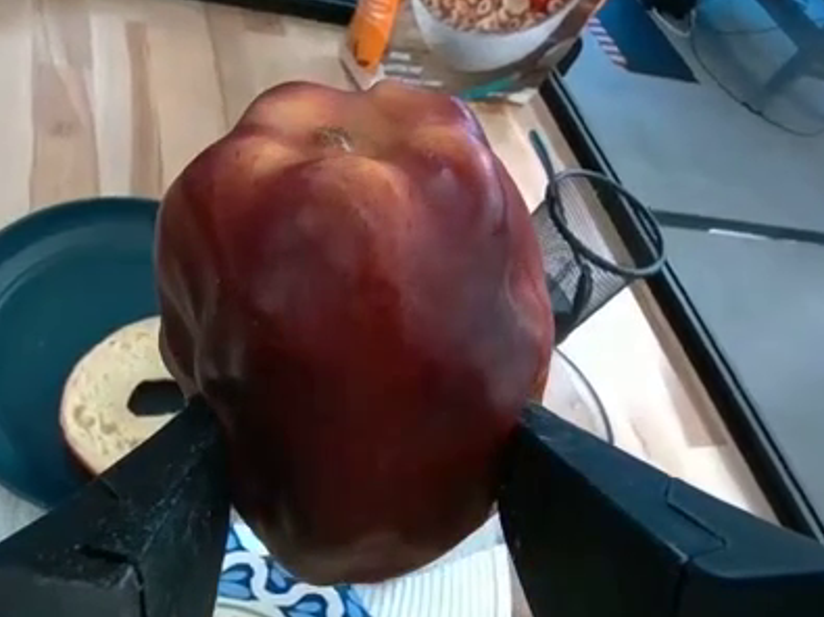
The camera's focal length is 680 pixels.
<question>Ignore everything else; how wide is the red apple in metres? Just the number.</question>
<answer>0.050</answer>
